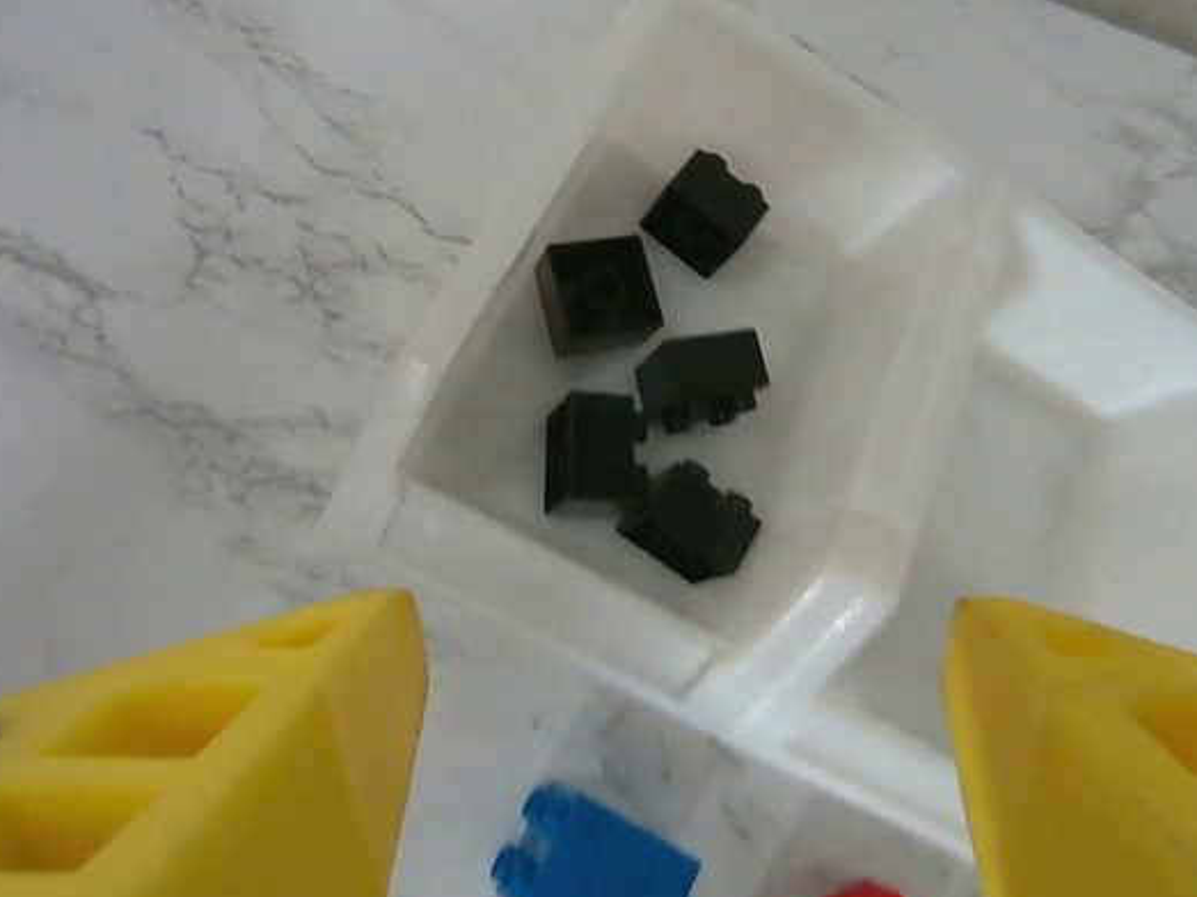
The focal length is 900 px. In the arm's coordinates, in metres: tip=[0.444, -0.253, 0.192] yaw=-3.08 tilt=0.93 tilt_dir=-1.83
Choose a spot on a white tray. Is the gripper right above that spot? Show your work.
White tray: pixel (518, 561)
Where the gripper would land: (444, 663)
Offset right in the picture ≈ 0.011 m
Offset up in the picture ≈ 0.024 m
Picture right, in the arm's axes = (cos(yaw), sin(yaw)) = (cos(-3.08), sin(-3.08)) = (-0.998, -0.062)
Picture up, in the arm's axes = (-sin(yaw), cos(yaw)) = (0.062, -0.998)
Move = offset right × picture right + offset up × picture up = 0.011 × (-0.998, -0.062) + 0.024 × (0.062, -0.998) = (-0.009, -0.025) m
Goal = tip + move = (0.444, -0.253) + (-0.009, -0.025) = (0.435, -0.278) m
Length of the move = √((-0.009)² + (-0.025)²) = 0.027 m
Lined up (within 0.02 m)? 0.027 ≥ 0.02, so no
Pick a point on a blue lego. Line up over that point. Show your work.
Blue lego: pixel (593, 856)
Where the gripper would land: (444, 663)
Offset right in the picture ≈ 0.037 m
Offset up in the picture ≈ -0.045 m
Picture right, in the arm's axes = (cos(yaw), sin(yaw)) = (cos(-3.08), sin(-3.08)) = (-0.998, -0.062)
Picture up, in the arm's axes = (-sin(yaw), cos(yaw)) = (0.062, -0.998)
Move = offset right × picture right + offset up × picture up = 0.037 × (-0.998, -0.062) + (-0.045) × (0.062, -0.998) = (-0.040, 0.043) m
Goal = tip + move = (0.444, -0.253) + (-0.040, 0.043) = (0.404, -0.210) m
Length of the move = √((-0.040)² + 0.043²) = 0.059 m
Lined up already (within 0.02 m)? 0.059 ≥ 0.02, so no
